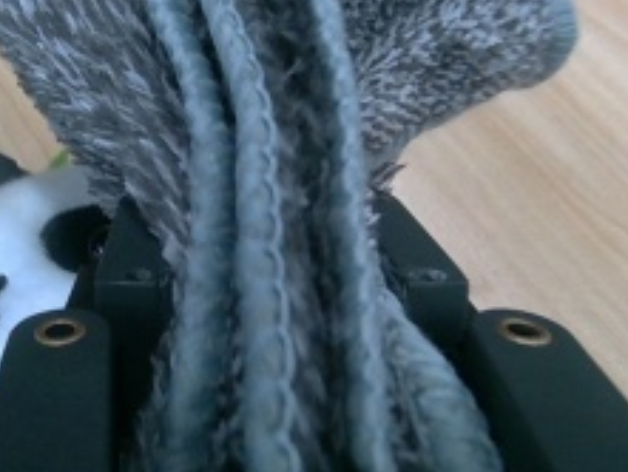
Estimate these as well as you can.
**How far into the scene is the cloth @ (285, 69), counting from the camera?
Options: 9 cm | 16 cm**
9 cm

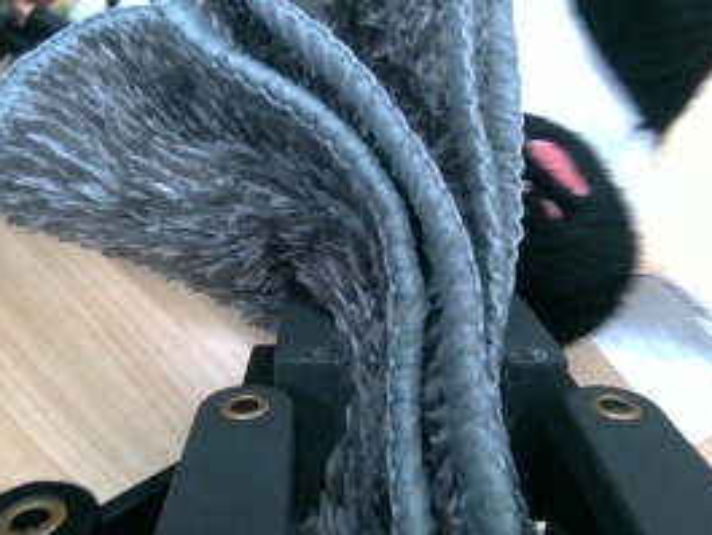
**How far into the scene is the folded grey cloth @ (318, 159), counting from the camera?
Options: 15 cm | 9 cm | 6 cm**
9 cm

